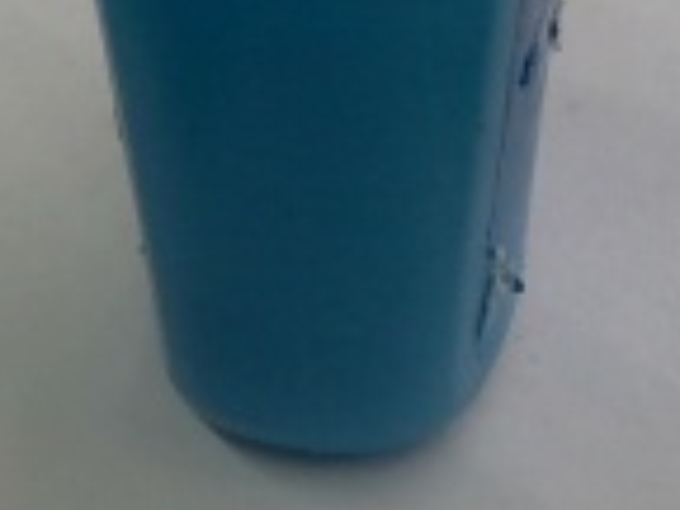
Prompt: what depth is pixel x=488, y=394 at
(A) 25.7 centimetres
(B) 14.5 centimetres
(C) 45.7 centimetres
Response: (B)

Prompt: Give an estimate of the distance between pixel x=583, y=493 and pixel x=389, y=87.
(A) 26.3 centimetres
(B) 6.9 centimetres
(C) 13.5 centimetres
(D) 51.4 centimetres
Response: (B)

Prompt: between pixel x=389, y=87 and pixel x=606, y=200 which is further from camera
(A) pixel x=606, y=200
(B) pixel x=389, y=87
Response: (A)

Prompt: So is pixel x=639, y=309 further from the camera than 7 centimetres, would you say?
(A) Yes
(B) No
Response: (A)

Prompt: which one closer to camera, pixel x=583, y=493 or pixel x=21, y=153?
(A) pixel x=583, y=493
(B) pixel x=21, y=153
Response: (A)

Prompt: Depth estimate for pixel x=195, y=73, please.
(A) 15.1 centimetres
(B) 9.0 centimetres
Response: (B)

